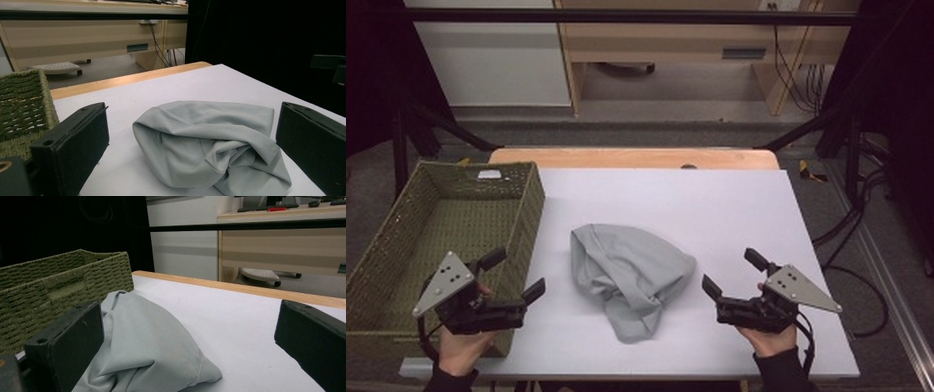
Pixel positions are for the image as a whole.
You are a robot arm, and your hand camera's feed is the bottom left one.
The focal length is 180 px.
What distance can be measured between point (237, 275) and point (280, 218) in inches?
37.08

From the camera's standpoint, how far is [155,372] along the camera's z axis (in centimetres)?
20.0

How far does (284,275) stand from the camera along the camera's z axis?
1933mm

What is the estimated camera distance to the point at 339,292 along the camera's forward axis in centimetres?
151.9

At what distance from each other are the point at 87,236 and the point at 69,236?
5.81 inches

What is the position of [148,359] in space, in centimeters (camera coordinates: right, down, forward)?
(-2.7, 7.4, 19.8)

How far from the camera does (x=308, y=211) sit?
1.049 meters

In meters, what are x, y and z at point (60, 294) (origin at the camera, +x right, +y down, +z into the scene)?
(-0.248, 0.001, 0.391)

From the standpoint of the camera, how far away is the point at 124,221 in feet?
4.951

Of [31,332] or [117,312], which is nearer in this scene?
[117,312]

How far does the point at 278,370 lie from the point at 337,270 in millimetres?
1311

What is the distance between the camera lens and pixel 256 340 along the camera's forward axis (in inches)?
11.98

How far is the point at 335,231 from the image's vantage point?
1.063 m

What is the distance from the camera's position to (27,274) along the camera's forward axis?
526 millimetres

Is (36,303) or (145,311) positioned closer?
(145,311)

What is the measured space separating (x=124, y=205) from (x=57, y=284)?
1278 mm

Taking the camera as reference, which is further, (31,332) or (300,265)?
(300,265)
